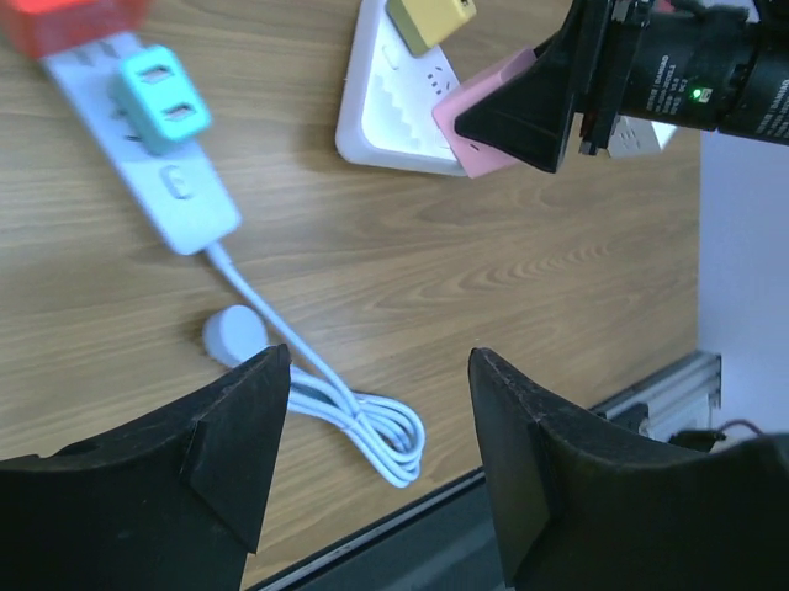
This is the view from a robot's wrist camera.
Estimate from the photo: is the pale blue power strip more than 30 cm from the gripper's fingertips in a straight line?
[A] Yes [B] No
[B] No

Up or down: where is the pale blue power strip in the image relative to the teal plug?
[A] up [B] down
[B] down

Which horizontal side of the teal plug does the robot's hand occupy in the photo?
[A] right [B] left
[A] right

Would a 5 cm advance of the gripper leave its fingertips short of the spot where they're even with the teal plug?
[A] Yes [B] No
[A] Yes

